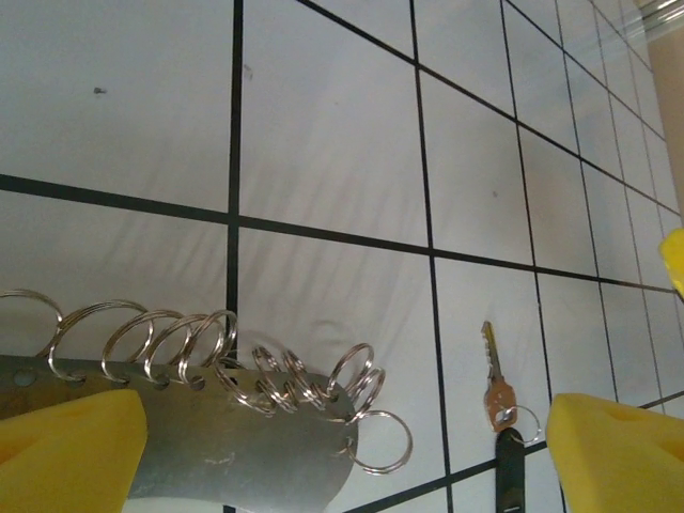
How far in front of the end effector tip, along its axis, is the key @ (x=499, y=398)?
~9.0 centimetres

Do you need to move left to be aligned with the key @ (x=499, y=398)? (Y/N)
N

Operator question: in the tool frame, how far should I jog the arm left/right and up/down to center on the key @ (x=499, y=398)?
7.8 centimetres right; 8.5 centimetres down

